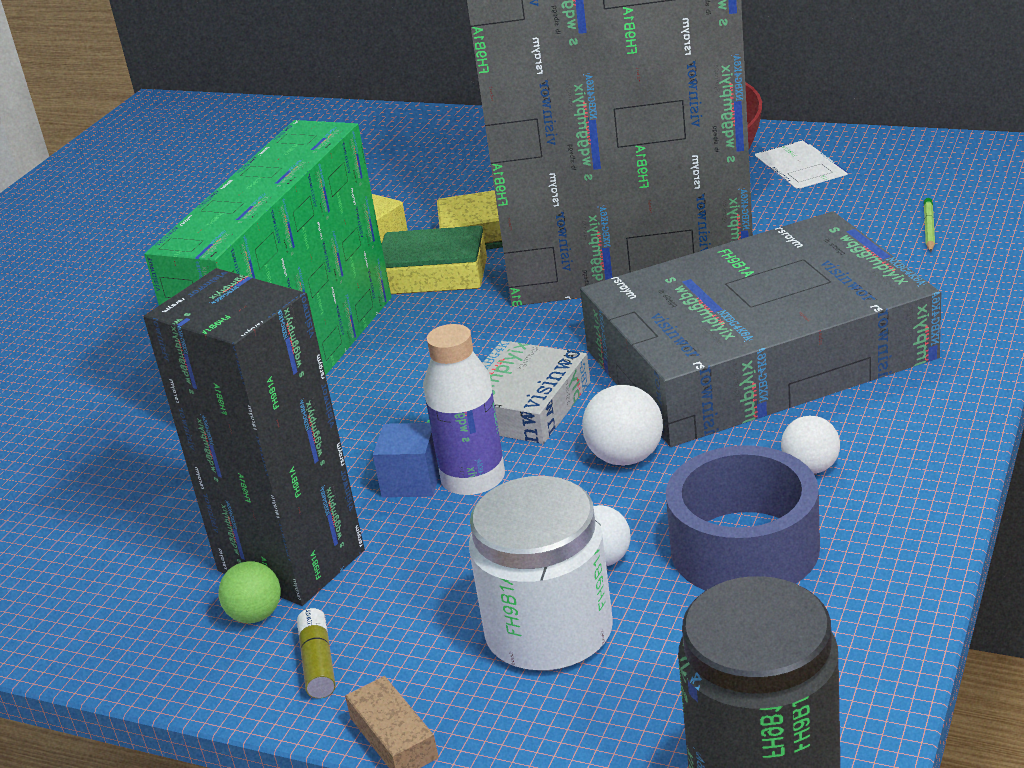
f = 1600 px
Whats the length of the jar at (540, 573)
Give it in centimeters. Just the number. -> 11.6
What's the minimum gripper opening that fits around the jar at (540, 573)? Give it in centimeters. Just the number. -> 7.8
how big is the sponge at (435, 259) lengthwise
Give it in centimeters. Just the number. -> 8.7
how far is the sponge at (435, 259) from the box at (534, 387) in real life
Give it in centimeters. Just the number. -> 22.4
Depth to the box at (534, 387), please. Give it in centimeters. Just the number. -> 118.5
